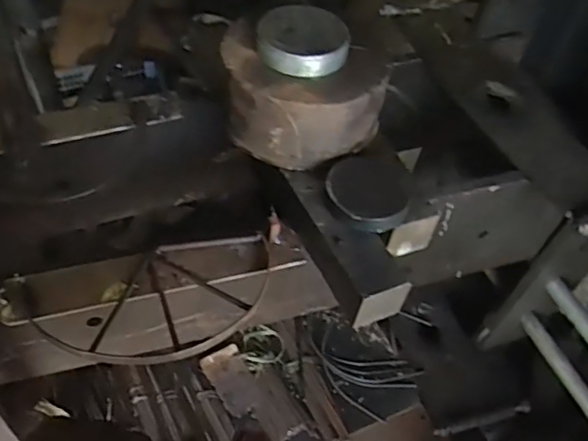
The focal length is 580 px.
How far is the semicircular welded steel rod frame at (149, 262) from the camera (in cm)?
51.8
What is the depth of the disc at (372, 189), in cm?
55.3
